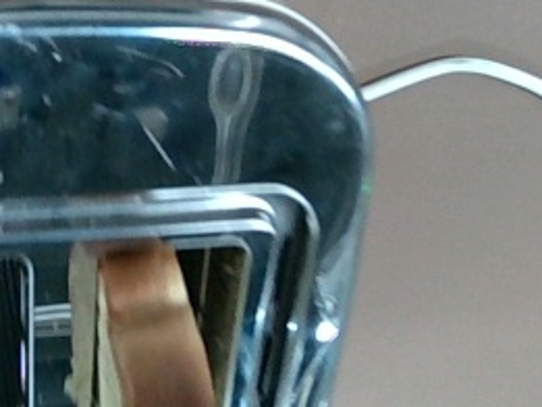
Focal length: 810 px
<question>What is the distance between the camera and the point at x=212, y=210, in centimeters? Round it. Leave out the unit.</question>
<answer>19</answer>
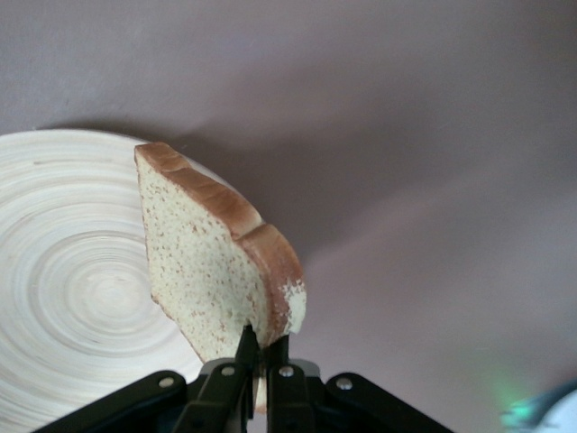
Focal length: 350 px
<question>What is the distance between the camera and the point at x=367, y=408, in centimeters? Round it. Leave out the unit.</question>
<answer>10</answer>
